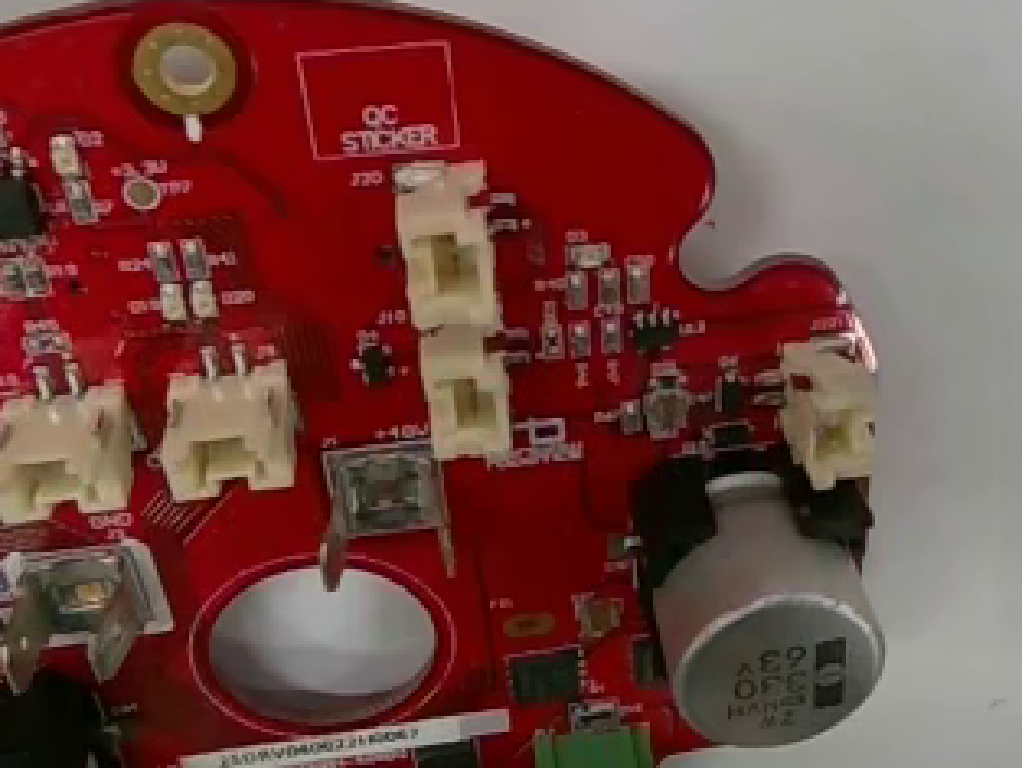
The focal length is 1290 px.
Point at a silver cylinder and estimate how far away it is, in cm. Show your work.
Pixel: (762, 625)
Endpoints: (716, 483), (802, 740)
Size in pixels = √((802 - 716)² + (740 - 483)²) = 271 px
Physical size ≈ 2.0 cm
Distance from the camera = focal length × physical size / size in pixels = 1290 × 2.0 / 271 = 9.5 cm
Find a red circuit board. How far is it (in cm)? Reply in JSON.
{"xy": [288, 204], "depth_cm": 8.4}
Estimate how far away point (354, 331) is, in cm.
8.9
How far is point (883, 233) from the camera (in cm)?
10.7
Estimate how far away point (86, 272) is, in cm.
8.3
